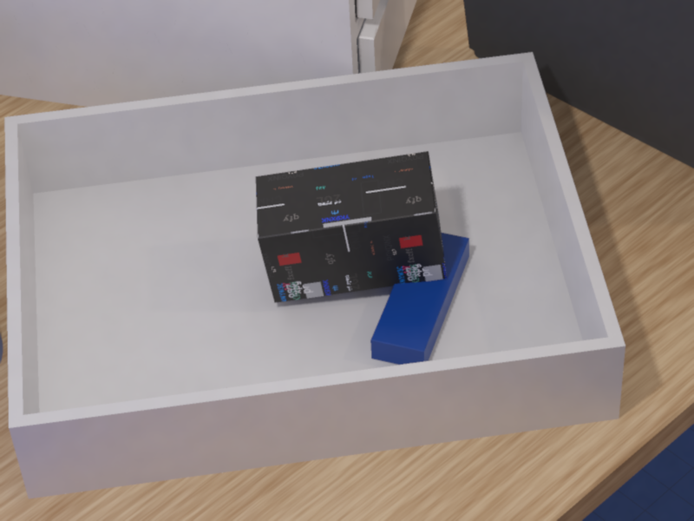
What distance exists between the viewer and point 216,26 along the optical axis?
1.432m

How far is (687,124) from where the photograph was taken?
4.628ft

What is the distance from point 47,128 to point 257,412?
0.318 meters

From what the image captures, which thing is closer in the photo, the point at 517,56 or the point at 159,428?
the point at 159,428

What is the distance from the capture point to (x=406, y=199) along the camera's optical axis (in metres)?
1.308

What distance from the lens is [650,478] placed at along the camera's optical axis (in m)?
2.242

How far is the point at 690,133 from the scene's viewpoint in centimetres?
141.6

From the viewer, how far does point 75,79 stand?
1510mm

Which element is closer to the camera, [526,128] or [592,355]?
[592,355]

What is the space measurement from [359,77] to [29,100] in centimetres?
29.1

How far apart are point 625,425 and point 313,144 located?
34.5cm

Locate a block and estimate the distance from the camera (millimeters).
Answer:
(419, 310), 1327 millimeters

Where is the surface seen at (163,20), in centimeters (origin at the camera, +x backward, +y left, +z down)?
(-144.1, 14.0, -18.3)

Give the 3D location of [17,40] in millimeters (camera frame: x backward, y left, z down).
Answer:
(-1495, 260, -174)

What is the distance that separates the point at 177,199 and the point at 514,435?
1.111 feet

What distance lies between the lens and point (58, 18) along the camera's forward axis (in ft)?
4.813

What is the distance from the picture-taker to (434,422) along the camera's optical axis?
1258 millimetres

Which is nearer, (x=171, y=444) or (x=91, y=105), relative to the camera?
(x=171, y=444)
